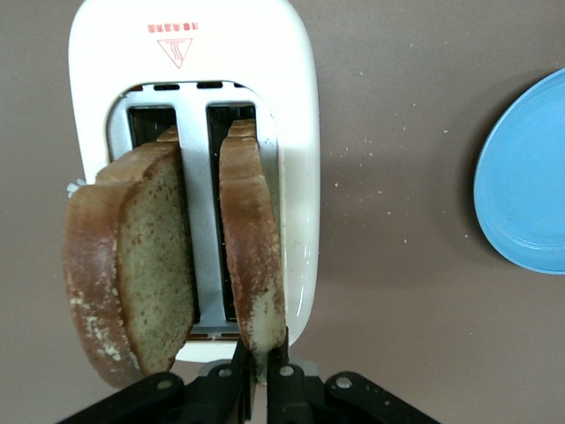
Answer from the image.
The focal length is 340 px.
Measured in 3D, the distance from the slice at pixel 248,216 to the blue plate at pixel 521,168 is 12.7 inches.
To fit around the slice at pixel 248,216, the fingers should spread 0.7 inches.
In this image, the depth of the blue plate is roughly 12.9 inches.
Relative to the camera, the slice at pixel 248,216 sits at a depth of 4.6 inches.
